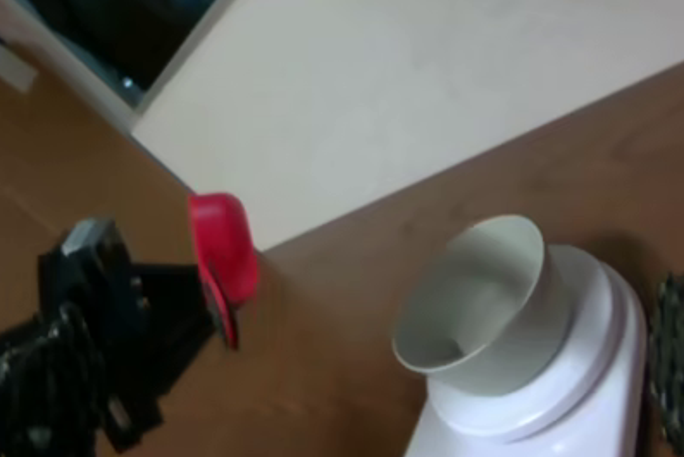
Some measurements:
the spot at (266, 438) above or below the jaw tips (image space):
Below.
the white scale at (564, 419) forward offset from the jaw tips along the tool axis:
143 mm.
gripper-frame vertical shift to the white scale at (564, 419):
189 mm down.
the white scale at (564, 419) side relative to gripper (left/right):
Right.
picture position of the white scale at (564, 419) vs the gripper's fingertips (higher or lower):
Lower.
